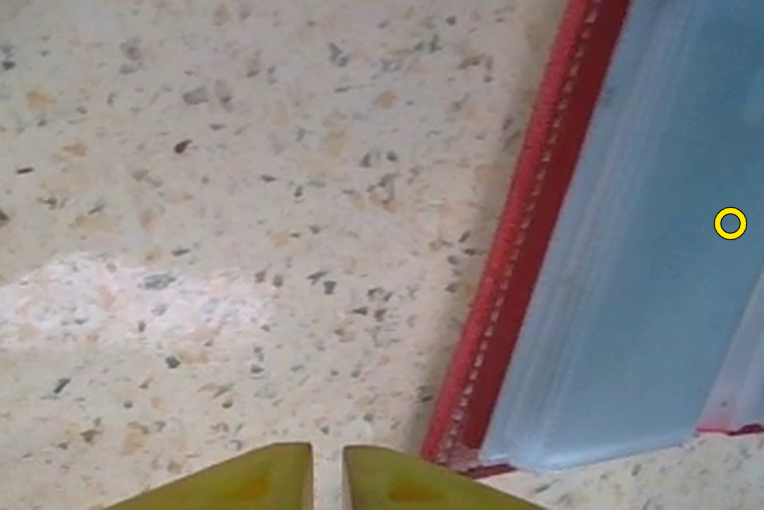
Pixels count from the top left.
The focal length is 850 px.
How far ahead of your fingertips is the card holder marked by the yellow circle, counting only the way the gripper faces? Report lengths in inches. About 3.1 inches
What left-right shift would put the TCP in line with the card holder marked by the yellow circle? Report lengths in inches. 3.1 inches to the right
